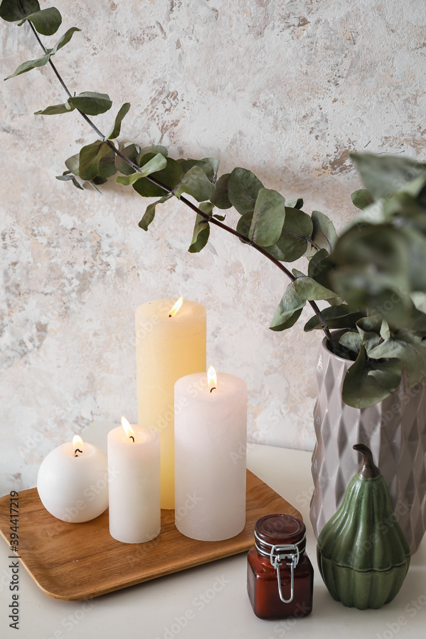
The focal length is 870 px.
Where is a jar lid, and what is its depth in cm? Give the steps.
Location: (279, 531)
Edge pixels: (254, 531), (305, 530)
Size in the image = sqrt((305 - 254)^2 + (531 - 530)^2) = 51 px
Actual size: about 4.1 cm
Depth = focal length * actual size / size in the image = 870 * 4.1 / 51 = 69.9 cm
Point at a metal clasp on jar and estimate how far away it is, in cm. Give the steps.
Location: (292, 563)
Edge pixels: (284, 546), (287, 602)
Size in the image = sqrt((287 - 284)^2 + (602 - 546)^2) = 56 px
Actual size: about 4.6 cm
Depth = focal length * actual size / size in the image = 870 * 4.6 / 56 = 71.5 cm
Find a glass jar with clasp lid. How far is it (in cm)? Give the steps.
Location: (279, 569)
Edge pixels: (278, 514), (281, 618)
Size in the image = sqrt((281 - 278)^2 + (618 - 514)^2) = 104 px
Actual size: about 8.4 cm
Depth = focal length * actual size / size in the image = 870 * 8.4 / 104 = 70.3 cm
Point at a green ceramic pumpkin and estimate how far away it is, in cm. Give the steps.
Location: (364, 542)
Edge pixels: (361, 609), (366, 446)
Size in the image = sqrt((366 - 361)^2 + (609 - 446)^2) = 163 px
Actual size: about 13.0 cm
Depth = focal length * actual size / size in the image = 870 * 13.0 / 163 = 69.4 cm
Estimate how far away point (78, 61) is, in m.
1.012
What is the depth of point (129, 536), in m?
0.812
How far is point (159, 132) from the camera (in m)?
0.998
